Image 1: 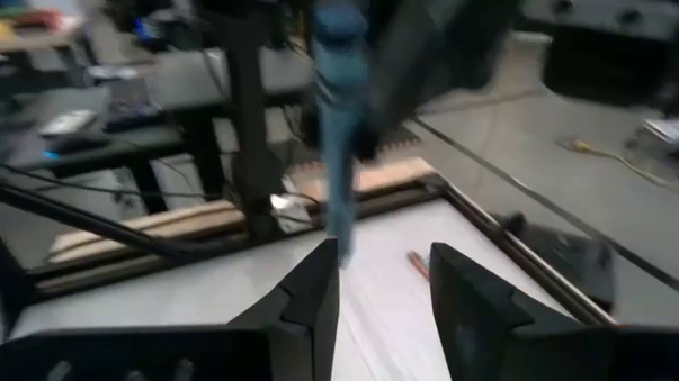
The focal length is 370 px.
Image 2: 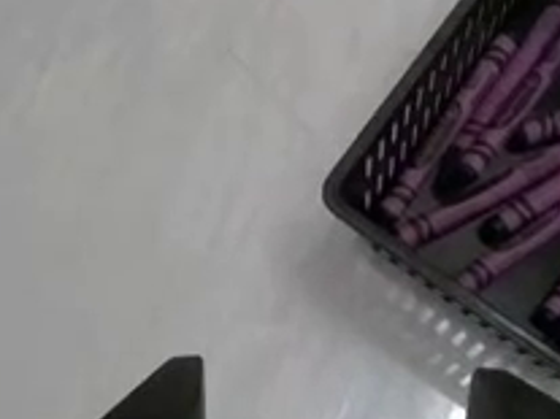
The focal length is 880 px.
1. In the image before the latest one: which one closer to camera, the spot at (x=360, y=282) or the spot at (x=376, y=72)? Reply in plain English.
Comparing the spot at (x=360, y=282) and the spot at (x=376, y=72), the smaller distance from the camera belongs to the spot at (x=376, y=72).
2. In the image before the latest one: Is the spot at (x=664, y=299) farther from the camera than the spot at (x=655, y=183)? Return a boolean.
False
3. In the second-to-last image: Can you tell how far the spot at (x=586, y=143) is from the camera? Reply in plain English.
The range from the camera to the spot at (x=586, y=143) is 292.6 cm.
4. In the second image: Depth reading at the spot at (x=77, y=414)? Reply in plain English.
Measured from the camera, the spot at (x=77, y=414) is 27.8 cm away.
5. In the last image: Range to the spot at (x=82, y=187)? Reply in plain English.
The spot at (x=82, y=187) lies at roughly 30.1 cm from the camera.
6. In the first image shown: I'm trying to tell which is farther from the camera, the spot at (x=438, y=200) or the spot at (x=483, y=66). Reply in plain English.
In terms of distance to the camera, between the spot at (x=438, y=200) and the spot at (x=483, y=66) the larger belongs to the spot at (x=438, y=200).
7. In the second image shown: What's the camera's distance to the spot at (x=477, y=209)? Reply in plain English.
The spot at (x=477, y=209) has a depth from the camera of 29.7 cm.
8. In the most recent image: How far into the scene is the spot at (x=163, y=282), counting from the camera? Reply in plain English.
The spot at (x=163, y=282) has a depth from the camera of 29.3 cm.
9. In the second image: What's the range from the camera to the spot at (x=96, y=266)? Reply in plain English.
The distance between the lens and the spot at (x=96, y=266) is 29.3 cm.
